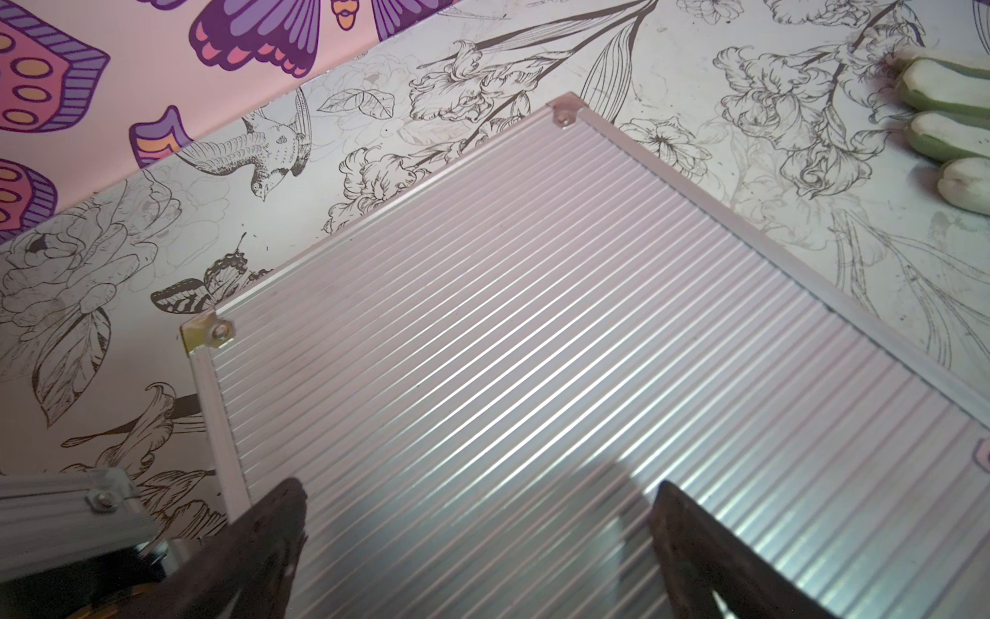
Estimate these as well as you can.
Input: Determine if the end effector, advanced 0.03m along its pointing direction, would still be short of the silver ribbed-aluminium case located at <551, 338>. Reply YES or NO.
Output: YES
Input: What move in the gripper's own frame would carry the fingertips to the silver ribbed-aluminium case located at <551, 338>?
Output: right by 2.6cm, up by 2.1cm and forward by 4.4cm
